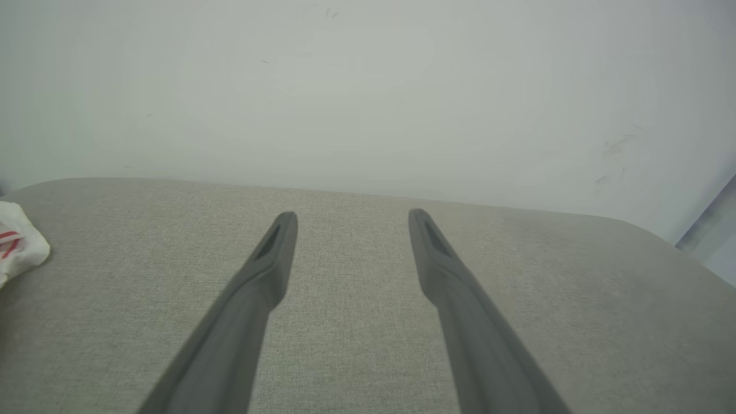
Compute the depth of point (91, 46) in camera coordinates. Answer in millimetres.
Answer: Point (91, 46) sits about 443 mm away.
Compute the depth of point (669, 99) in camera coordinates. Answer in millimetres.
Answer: Point (669, 99) sits about 641 mm away.
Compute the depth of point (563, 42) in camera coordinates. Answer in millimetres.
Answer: Point (563, 42) sits about 546 mm away.
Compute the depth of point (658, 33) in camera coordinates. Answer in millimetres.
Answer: Point (658, 33) sits about 559 mm away.
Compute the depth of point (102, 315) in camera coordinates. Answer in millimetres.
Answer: Point (102, 315) sits about 207 mm away.
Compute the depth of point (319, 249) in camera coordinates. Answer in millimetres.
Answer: Point (319, 249) sits about 312 mm away.
